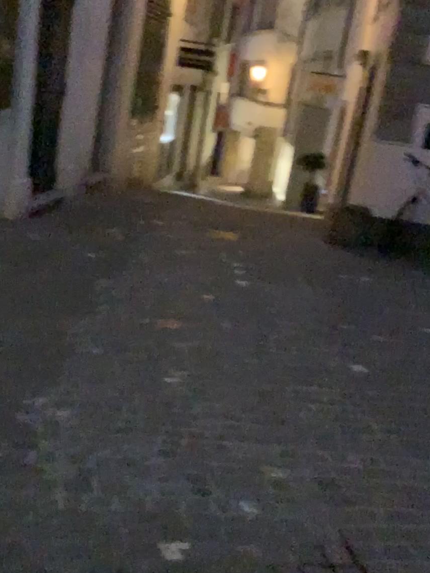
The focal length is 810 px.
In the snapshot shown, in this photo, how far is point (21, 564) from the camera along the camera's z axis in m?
2.23

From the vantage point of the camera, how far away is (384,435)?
3.64 meters

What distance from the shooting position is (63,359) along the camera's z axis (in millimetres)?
3917

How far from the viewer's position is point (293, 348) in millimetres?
4732

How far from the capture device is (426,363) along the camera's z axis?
15.6ft

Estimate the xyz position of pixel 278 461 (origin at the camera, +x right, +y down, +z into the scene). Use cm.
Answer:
(26, 70, 323)

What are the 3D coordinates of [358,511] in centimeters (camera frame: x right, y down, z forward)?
(52, 81, 293)

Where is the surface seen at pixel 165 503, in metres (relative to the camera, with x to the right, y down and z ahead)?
(-0.17, 0.74, 2.73)

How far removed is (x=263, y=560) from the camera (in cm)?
250

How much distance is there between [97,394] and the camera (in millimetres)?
3571

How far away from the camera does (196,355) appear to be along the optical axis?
4.33m

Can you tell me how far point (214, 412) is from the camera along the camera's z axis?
361 centimetres
